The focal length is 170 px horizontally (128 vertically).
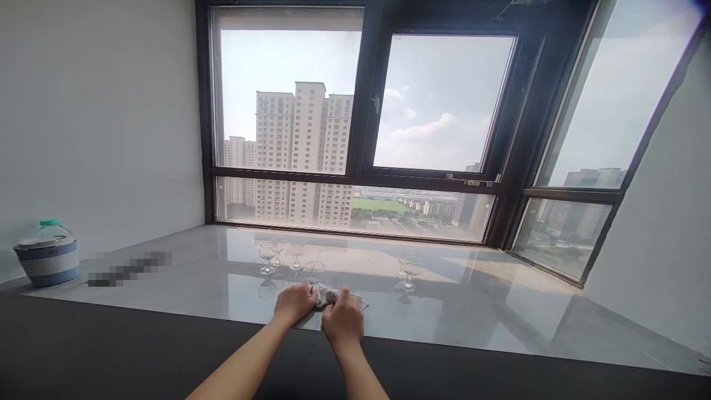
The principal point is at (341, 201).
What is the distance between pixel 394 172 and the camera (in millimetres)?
1201

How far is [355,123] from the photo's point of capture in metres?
0.905

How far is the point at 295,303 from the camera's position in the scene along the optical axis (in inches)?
16.44

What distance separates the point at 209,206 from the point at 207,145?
0.503 metres

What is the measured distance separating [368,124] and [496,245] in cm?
116.6

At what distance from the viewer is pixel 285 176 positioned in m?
1.279

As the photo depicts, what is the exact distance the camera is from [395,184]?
3.980 feet

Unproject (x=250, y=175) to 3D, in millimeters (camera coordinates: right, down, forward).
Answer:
(-719, -269, 1366)

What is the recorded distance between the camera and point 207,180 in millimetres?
1075

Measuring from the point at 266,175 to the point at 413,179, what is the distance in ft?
3.588

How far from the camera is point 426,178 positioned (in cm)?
121.0

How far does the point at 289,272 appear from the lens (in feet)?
2.214

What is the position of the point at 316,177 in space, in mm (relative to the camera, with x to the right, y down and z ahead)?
(-176, -215, 1220)

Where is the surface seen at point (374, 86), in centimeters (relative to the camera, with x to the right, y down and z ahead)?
(16.8, -76.2, 86.2)

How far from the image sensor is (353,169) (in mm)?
971

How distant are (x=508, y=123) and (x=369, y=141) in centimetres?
70.7

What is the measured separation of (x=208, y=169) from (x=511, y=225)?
1.811 meters

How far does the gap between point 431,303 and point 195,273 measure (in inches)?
55.27
